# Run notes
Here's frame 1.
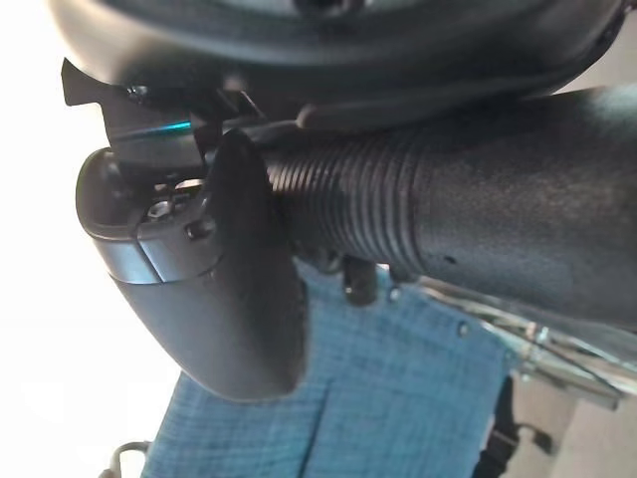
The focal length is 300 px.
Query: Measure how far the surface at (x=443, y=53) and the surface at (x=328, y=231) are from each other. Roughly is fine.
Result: 5 centimetres.
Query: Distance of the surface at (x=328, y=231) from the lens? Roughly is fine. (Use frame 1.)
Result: 8 centimetres.
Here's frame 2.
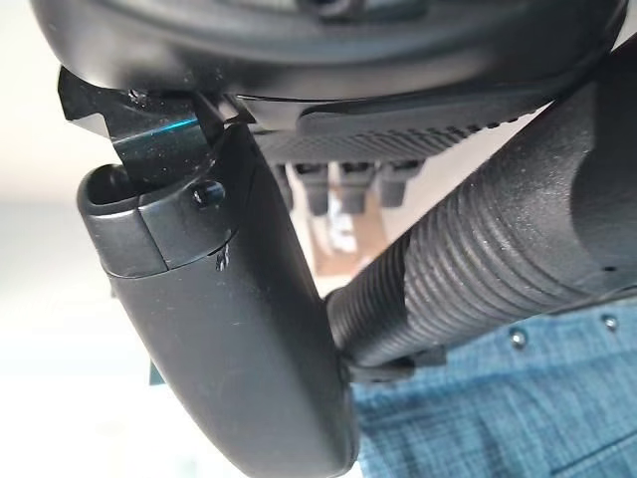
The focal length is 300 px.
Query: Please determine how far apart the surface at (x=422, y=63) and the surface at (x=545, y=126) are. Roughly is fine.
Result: 5 centimetres.
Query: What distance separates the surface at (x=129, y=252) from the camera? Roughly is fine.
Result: 6 centimetres.
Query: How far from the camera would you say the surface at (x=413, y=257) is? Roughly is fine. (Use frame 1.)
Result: 6 centimetres.
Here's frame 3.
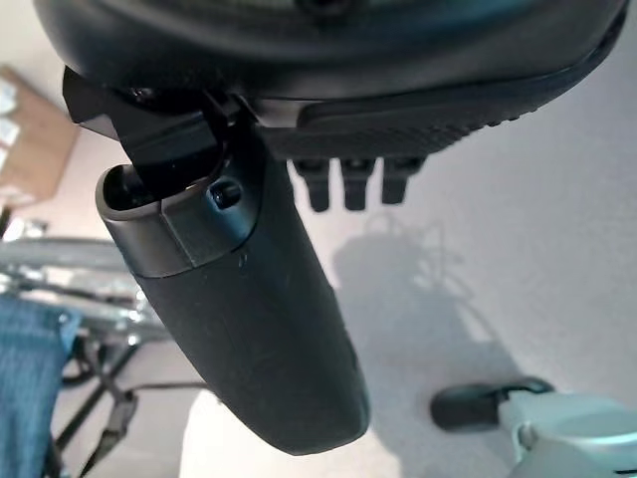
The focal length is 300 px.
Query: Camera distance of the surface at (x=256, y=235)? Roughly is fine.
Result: 7 centimetres.
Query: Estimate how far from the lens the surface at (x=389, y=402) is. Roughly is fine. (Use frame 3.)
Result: 52 centimetres.
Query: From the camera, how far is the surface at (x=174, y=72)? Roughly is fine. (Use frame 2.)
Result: 5 centimetres.
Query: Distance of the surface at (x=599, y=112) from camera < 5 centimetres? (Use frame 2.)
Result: No.
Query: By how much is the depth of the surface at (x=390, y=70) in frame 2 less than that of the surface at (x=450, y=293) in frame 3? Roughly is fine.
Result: 48 centimetres.
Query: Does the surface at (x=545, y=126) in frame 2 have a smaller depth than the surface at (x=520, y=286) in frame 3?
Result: Yes.
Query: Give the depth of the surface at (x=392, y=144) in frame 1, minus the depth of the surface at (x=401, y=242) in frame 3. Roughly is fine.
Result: -53 centimetres.
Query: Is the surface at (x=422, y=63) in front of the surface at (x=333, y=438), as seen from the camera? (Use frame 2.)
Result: Yes.
